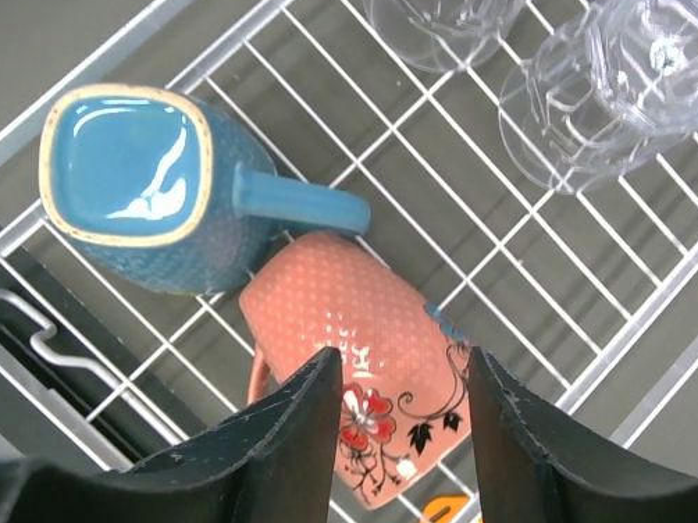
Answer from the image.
**Question:** A tray lid slides in from the camera's right side. Which is hidden last: the salmon-pink mug seen at (321, 294) or the blue mug seen at (157, 185)?
1) the salmon-pink mug 2) the blue mug
**Answer:** 2

**Question:** In image coordinates where x increases rightward, what sign, negative or positive, does the horizontal displacement from the salmon-pink mug seen at (321, 294) to the blue mug seen at (157, 185) have?
1) negative 2) positive
**Answer:** 1

**Question:** If the image were displayed upside down on a monitor, which of the blue mug seen at (157, 185) or the salmon-pink mug seen at (321, 294) would a viewer see further up the screen?
1) the salmon-pink mug 2) the blue mug
**Answer:** 1

